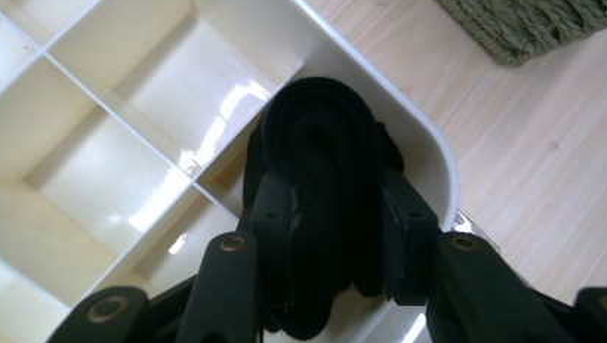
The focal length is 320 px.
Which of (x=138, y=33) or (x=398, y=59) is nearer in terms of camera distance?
(x=138, y=33)

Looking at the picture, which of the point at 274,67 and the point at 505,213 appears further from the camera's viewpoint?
the point at 505,213

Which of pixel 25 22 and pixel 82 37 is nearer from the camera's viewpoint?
pixel 82 37

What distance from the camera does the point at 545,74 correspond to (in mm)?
184

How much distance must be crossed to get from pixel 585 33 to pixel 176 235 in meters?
0.20

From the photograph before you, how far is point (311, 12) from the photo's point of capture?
3.42 inches

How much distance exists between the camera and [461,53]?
17.6 centimetres

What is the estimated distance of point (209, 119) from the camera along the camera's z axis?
155 mm

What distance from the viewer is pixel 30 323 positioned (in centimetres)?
14.4

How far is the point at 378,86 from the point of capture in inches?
3.52

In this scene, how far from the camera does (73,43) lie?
10.9 centimetres

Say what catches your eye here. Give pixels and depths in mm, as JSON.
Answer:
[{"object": "cream plastic divided box", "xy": [98, 142], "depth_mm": 148}]

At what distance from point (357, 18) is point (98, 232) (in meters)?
0.17

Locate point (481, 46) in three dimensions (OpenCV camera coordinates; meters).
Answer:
(0.099, -0.069, 0.178)

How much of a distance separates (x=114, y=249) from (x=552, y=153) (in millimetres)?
240

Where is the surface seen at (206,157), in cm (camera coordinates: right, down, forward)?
(-4.7, -0.7, 15.5)

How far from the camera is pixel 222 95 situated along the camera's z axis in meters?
0.16

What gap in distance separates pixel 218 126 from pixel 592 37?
22.0cm
